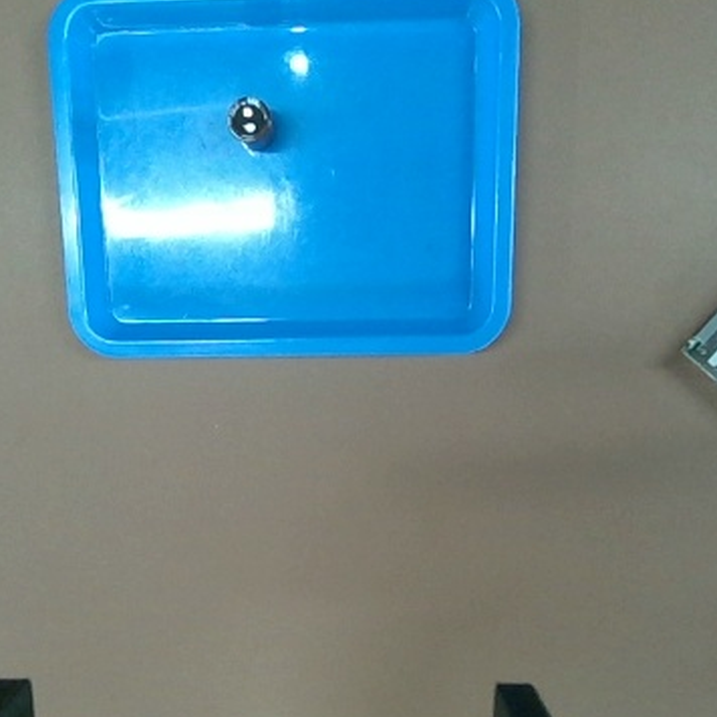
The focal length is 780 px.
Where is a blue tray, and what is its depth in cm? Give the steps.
Location: (353, 236)
Endpoints: (58, 167), (513, 161)
Apparent size = sqrt((513 - 58)**2 + (167 - 161)**2) = 455 px
Actual size ~ 33.1 cm
Distance from the camera = focal length * actual size / apparent size = 780 * 33.1 / 455 = 56.7 cm
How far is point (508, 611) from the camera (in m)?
0.658
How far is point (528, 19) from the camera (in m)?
0.560
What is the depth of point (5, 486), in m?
0.653
